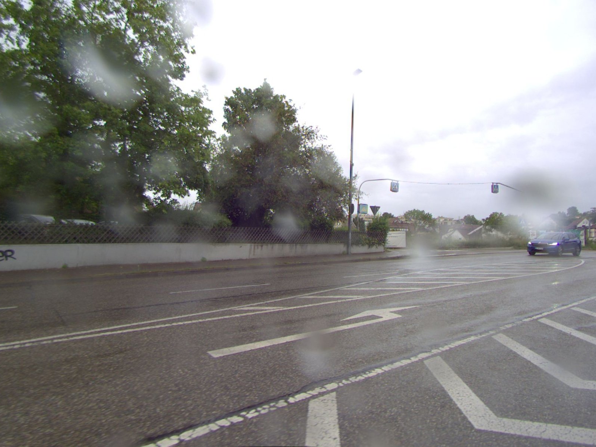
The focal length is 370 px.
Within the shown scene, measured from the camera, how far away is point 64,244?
1250 cm

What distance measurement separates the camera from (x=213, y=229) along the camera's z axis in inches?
640

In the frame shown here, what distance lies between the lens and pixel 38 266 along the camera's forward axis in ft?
39.1

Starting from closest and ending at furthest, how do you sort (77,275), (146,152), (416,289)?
(416,289), (77,275), (146,152)

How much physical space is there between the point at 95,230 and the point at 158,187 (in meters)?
3.16

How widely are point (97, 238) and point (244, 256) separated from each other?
6.26 metres

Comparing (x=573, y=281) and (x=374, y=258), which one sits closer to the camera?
(x=573, y=281)

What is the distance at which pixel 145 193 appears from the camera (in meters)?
17.1

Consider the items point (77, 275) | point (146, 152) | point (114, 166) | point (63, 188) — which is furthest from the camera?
point (114, 166)

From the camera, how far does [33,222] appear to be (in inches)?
470

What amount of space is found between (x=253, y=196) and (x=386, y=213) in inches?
352

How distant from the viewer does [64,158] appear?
39.9 feet

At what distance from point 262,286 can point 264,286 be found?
0.27 feet

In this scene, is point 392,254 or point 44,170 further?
point 392,254

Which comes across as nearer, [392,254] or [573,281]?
[573,281]

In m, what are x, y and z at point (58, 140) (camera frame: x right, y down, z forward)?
(-8.11, -2.68, 12.01)

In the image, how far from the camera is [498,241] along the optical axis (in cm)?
3987

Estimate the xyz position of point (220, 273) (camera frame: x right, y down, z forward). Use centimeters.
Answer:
(-254, 160, 1190)

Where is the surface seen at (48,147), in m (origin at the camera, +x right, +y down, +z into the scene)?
(-8.22, -2.39, 11.66)

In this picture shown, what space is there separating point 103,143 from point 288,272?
838 centimetres

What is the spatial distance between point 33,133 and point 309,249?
13.4m

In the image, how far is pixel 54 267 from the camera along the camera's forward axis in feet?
38.6

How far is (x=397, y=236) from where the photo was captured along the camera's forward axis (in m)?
42.5
